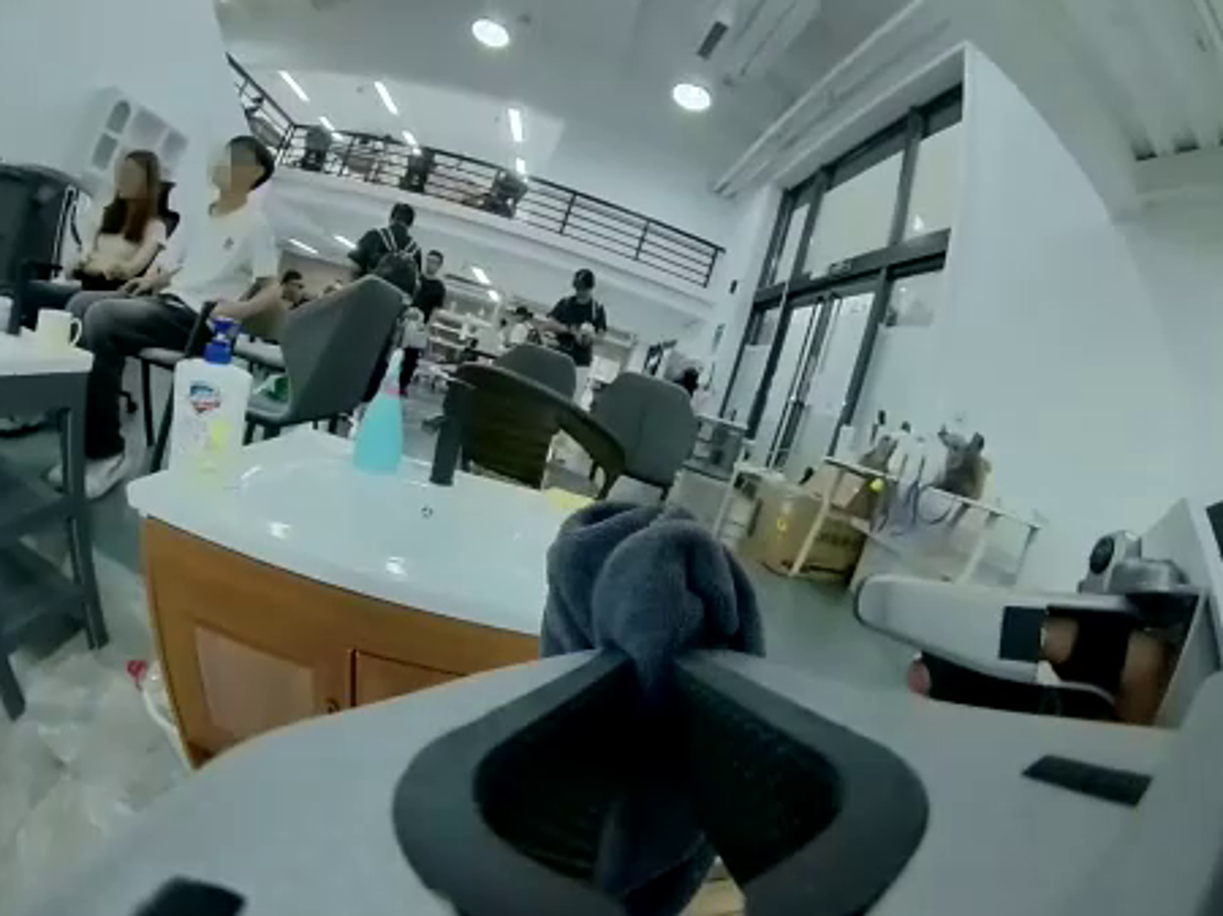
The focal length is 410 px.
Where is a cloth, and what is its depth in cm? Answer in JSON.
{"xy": [642, 583], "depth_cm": 10.4}
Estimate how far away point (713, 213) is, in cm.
581.1
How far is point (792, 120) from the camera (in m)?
3.998
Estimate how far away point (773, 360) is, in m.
4.690
